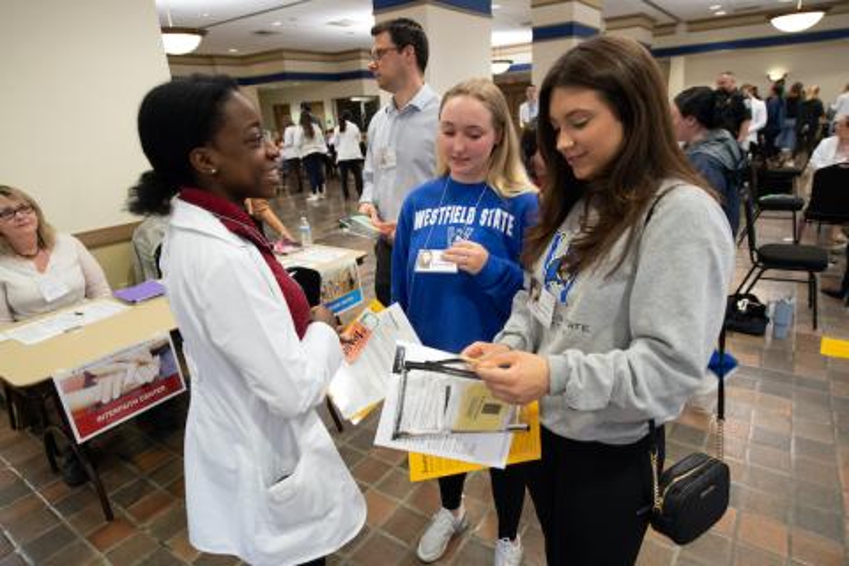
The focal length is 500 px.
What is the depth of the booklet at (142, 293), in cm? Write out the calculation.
Endpoints: (118, 299), (164, 286)
True span ≈ 25.8 cm
Span in pixels = √((164 - 118)² + (299 - 286)²) = 48 px
Depth = focal length · true span / span in pixels = 500 · 25.8 / 48 = 268.8 cm
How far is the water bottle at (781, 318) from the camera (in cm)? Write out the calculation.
Endpoints: (785, 297), (780, 339)
True span ≈ 28.7 cm
Span in pixels = √((785 - 780)² + (339 - 297)²) = 42 px
Depth = focal length · true span / span in pixels = 500 · 28.7 / 42 = 341.7 cm
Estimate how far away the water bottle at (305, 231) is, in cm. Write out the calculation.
Endpoints: (303, 215), (307, 246)
True span ≈ 20.8 cm
Span in pixels = √((307 - 303)² + (246 - 215)²) = 31 px
Depth = focal length · true span / span in pixels = 500 · 20.8 / 31 = 335.5 cm
